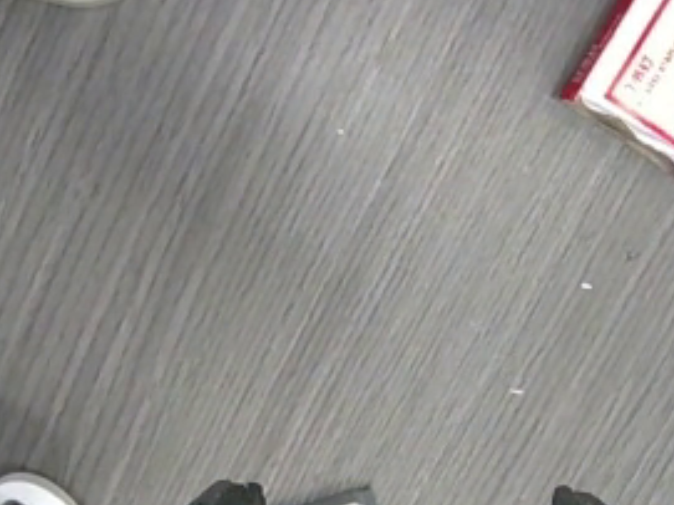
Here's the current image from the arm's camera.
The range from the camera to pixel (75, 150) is 0.24 metres.
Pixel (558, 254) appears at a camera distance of 0.26 metres.
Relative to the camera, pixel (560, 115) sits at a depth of 0.25 metres.
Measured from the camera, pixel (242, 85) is 0.24 metres away.
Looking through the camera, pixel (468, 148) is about 0.25 metres away.
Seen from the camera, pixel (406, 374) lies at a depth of 0.26 metres.
